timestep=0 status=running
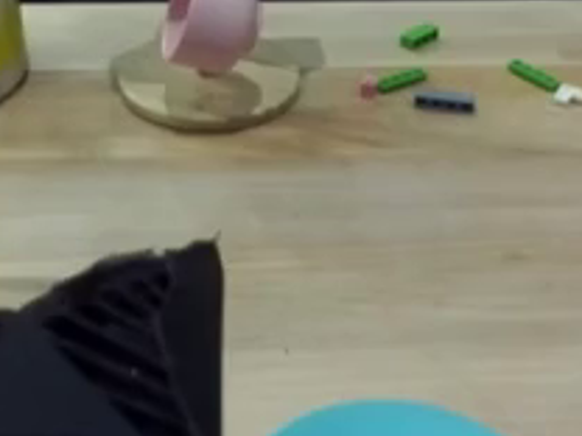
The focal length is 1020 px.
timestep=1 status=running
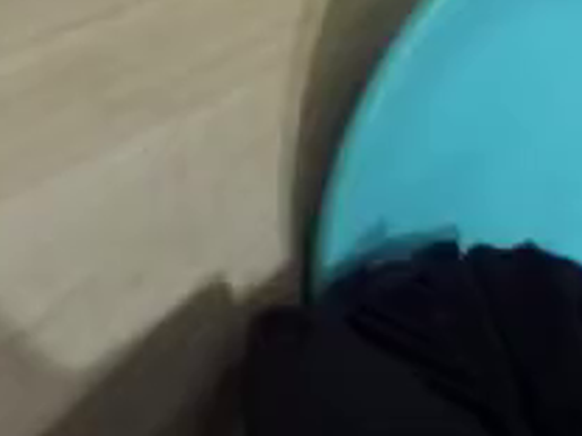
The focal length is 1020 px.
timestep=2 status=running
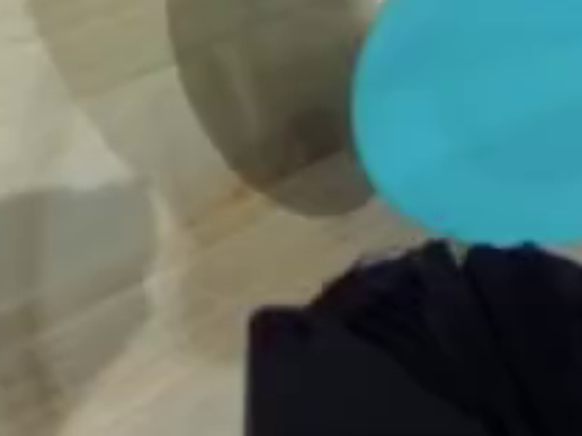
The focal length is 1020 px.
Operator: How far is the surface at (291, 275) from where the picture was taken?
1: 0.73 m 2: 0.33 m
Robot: 2
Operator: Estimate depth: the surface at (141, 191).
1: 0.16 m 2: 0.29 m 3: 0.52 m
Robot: 2
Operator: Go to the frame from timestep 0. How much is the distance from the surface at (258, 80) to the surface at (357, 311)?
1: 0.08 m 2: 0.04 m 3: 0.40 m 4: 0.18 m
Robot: 4
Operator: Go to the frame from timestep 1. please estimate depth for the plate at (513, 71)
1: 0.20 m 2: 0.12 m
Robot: 1
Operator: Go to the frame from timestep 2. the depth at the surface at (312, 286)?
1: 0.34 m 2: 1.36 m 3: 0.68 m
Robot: 1
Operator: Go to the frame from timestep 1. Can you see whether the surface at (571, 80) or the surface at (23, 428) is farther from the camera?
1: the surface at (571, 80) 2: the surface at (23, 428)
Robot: 1
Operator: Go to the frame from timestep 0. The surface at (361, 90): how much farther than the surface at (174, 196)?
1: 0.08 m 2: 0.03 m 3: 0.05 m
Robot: 1
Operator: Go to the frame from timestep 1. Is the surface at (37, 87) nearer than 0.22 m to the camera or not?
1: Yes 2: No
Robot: 1
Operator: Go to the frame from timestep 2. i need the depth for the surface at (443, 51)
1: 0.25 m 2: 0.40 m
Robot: 1
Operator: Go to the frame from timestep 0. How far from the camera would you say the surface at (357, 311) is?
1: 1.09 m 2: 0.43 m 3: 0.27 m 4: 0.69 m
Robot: 2
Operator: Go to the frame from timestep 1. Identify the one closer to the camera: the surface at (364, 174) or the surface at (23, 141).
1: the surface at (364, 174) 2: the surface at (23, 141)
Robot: 2
